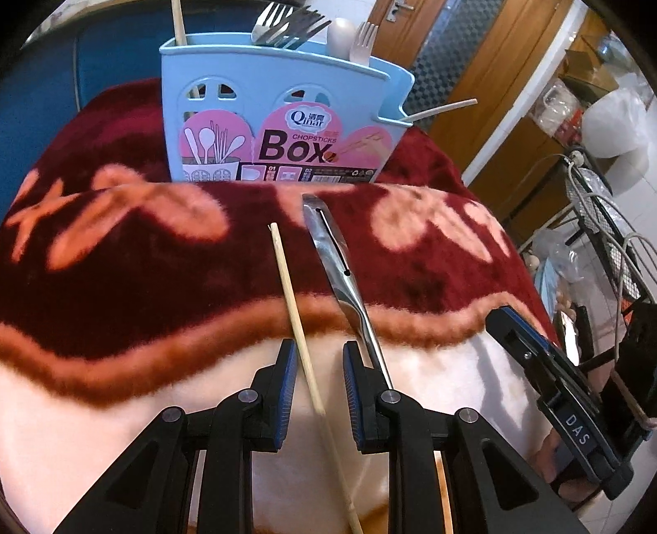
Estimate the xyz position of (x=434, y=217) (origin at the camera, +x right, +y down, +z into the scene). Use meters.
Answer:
(0.100, -0.048, 0.225)

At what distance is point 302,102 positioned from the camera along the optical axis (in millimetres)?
136

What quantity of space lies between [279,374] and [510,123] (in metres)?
1.58

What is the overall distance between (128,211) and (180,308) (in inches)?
3.35

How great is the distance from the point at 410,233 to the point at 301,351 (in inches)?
5.24

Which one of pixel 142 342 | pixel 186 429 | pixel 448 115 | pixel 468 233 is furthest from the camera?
pixel 448 115

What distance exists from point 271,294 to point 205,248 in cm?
4.8

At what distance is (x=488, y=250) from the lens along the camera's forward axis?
0.763 feet

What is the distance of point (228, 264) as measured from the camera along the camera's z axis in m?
0.13

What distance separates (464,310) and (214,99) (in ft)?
0.73

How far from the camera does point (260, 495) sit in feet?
0.25

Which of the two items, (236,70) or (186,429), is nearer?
(186,429)

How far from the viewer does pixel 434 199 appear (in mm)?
237

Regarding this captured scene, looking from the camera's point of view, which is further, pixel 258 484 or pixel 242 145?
pixel 242 145

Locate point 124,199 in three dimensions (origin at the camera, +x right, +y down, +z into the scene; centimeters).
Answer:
(-14.3, -5.1, 13.3)

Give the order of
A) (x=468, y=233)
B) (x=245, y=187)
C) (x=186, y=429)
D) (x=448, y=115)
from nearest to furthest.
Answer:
1. (x=186, y=429)
2. (x=245, y=187)
3. (x=468, y=233)
4. (x=448, y=115)

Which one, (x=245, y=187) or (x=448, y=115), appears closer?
(x=245, y=187)

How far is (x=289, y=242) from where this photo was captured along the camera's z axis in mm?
155

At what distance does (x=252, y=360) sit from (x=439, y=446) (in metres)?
0.09

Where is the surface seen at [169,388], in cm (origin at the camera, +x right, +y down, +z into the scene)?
(-7.3, 5.4, 9.0)

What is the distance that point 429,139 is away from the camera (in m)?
0.34

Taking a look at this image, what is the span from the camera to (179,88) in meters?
0.10

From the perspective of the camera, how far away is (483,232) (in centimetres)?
24.8
